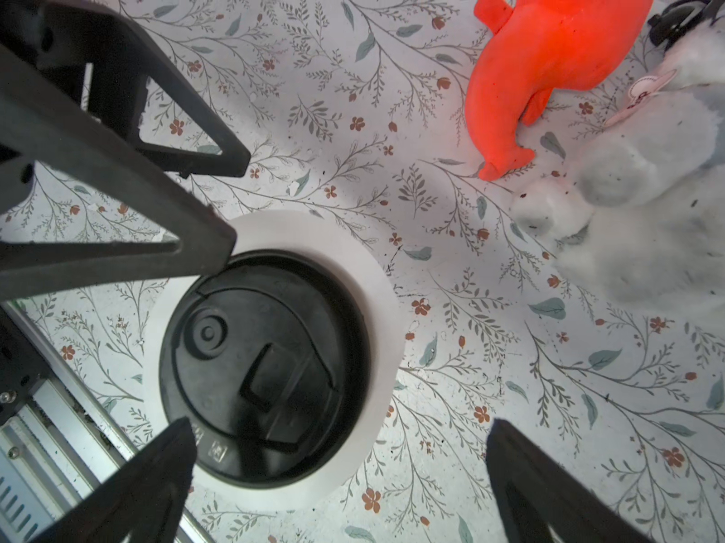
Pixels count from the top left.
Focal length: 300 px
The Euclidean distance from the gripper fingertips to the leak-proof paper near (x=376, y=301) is 55 mm.
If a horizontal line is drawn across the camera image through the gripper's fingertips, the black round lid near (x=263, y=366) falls above it.
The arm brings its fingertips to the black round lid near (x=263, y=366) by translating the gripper 31 mm to the left, 3 mm up and 26 mm forward.
